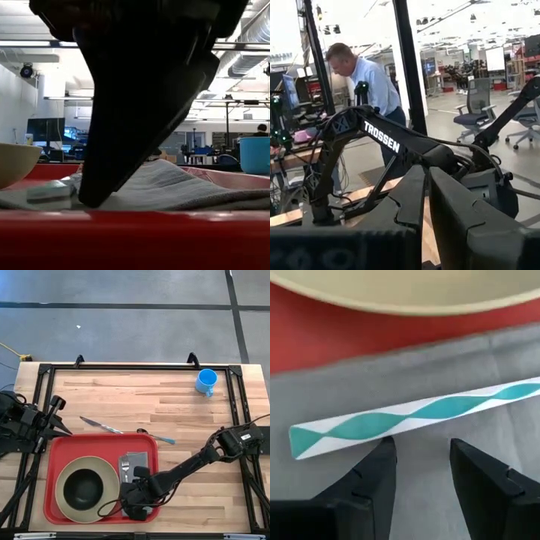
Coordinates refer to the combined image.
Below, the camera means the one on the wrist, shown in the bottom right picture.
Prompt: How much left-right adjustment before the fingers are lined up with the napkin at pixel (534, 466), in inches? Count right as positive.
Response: 2.0

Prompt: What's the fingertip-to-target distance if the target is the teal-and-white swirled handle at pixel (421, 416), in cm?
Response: 1.4

